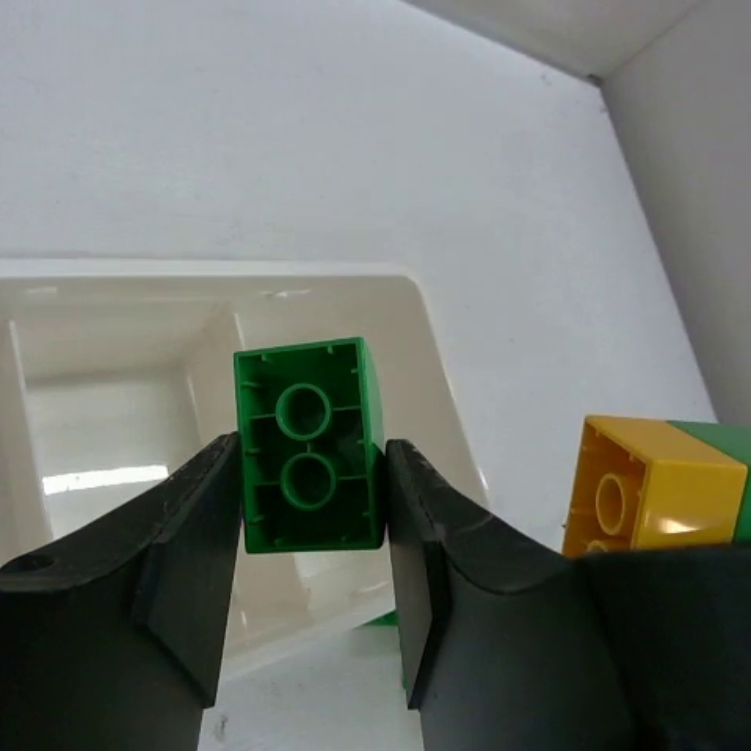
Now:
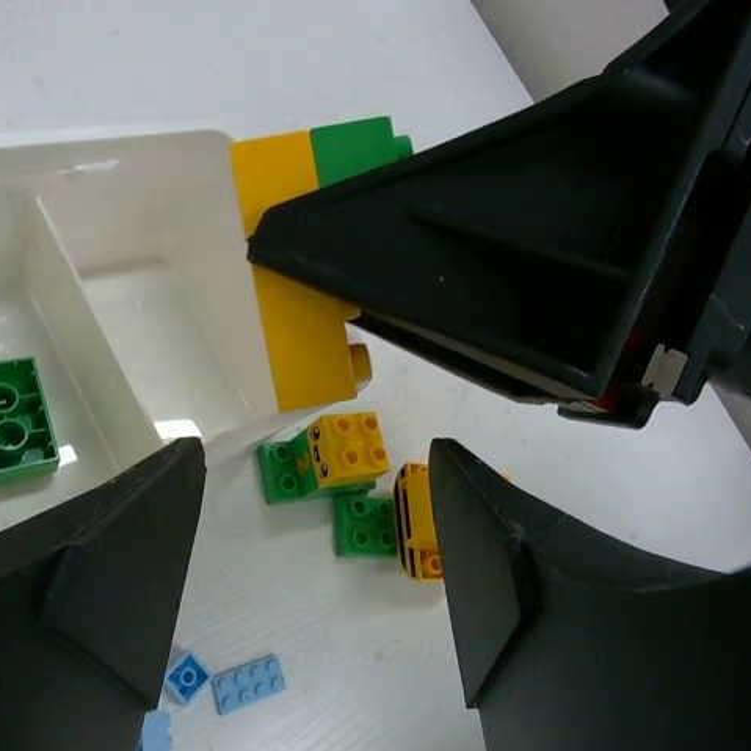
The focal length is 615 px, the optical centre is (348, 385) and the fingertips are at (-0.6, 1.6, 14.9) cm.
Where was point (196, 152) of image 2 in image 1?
[381, 290]
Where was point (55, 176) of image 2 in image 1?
[257, 295]
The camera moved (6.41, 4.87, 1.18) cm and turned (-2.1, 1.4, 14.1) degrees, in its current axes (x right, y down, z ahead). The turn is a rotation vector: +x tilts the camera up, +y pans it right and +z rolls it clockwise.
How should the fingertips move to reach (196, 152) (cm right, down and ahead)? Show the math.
Same point in image 1: (381, 290)
Lens distortion: small
With the camera's turn undone = (381, 290) rotated by (2.1, -1.4, -14.1) degrees = (339, 264)
Disparity in x = 339 − 196 = 143 px
Pixels from centre = 339 − 348 = -9 px
Depth = (focal length × move right − pixels from centre × move ahead) / disparity = (615 × 6.41 − (-9) × 1.18) / 143 = (3942.15 − (-10.62)) / 143 = 3952.77 / 143 = 27.6 cm
Right of the camera = (x − centre x) × depth / focal length = (196 − 348) × 27.6 / 615 = -6.8 cm
Down from the camera = (y − centre y) × depth / focal length = (152 − 385) × 27.6 / 615 = -10.5 cm
From the fingertips = (right, down, depth) − fingertips = (-6.8, -10.5, 27.6) − (-0.6, 1.6, 14.9) = (-6.2, -12.1, 12.7) cm
Is that point where the fingertips would close? no
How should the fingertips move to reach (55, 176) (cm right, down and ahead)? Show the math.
Same point in image 1: (257, 295)
Lens distortion: small
With the camera's turn undone = (257, 295) rotated by (2.1, -1.4, -14.1) degrees = (219, 299)
Disparity in x = 219 − 55 = 164 px
Pixels from centre = 219 − 348 = -129 px
Depth = (focal length × move right − pixels from centre × move ahead) / disparity = (615 × 6.41 − (-129) × 1.18) / 164 = (3942.15 − (-152.22)) / 164 = 4094.37 / 164 = 25.0 cm
Right of the camera = (x − centre x) × depth / focal length = (55 − 348) × 25.0 / 615 = -11.9 cm
Down from the camera = (y − centre y) × depth / focal length = (176 − 385) × 25.0 / 615 = -8.5 cm
From the fingertips = (right, down, depth) − fingertips = (-11.9, -8.5, 25.0) − (-0.6, 1.6, 14.9) = (-11.3, -10.1, 10.1) cm
Is that point where the fingertips would close? no
